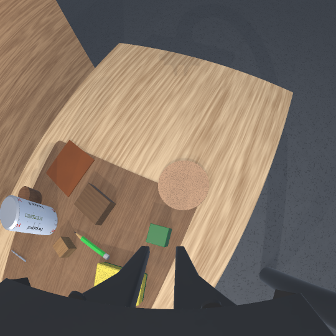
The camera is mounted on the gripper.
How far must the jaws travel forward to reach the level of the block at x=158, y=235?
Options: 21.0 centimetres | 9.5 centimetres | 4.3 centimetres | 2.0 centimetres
21.0 centimetres
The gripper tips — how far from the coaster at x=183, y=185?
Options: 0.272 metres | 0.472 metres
0.272 metres
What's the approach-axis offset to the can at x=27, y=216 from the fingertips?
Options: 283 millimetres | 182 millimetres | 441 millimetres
182 millimetres
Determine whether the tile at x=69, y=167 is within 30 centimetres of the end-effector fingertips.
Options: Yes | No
No
